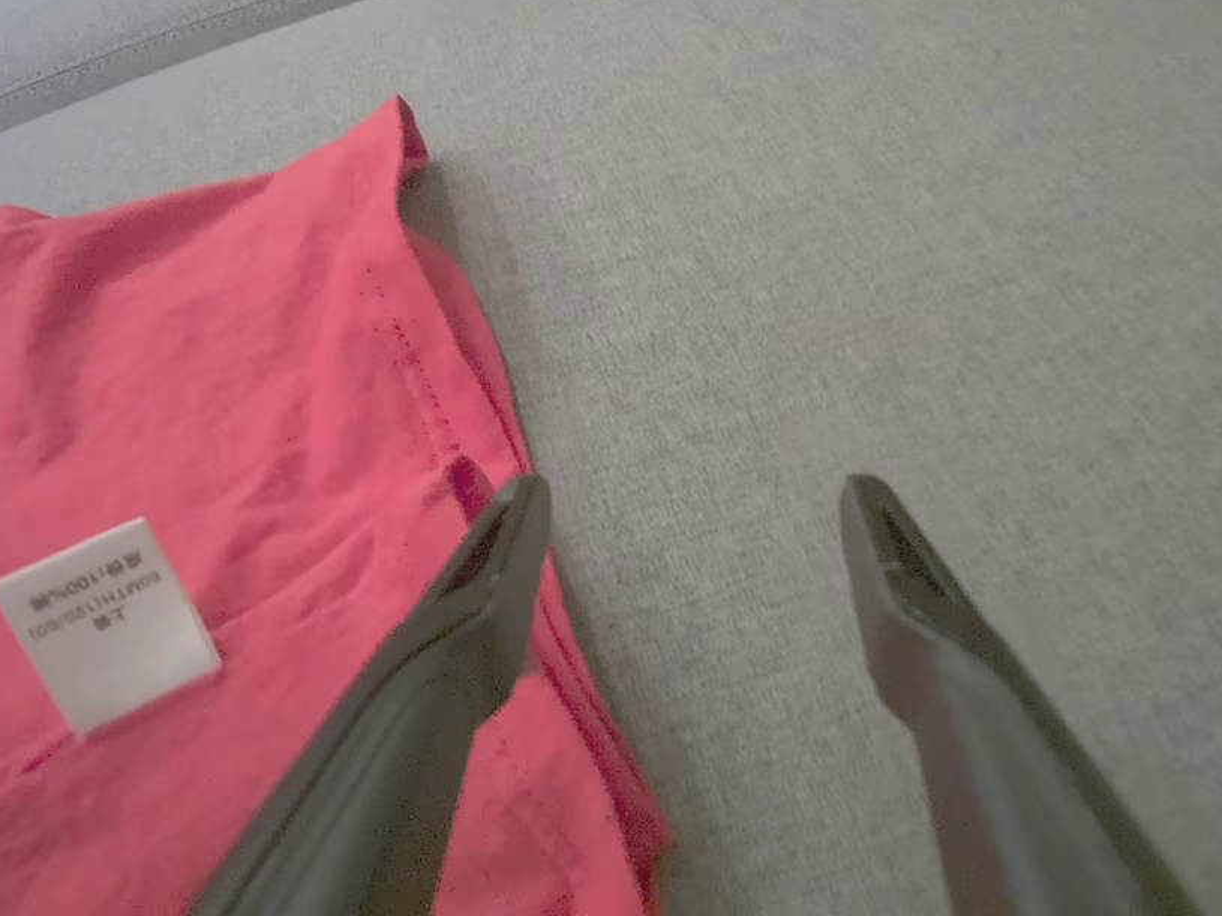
Would a 60 millimeters slot accommodate the white label widthwise? (yes/no)

yes

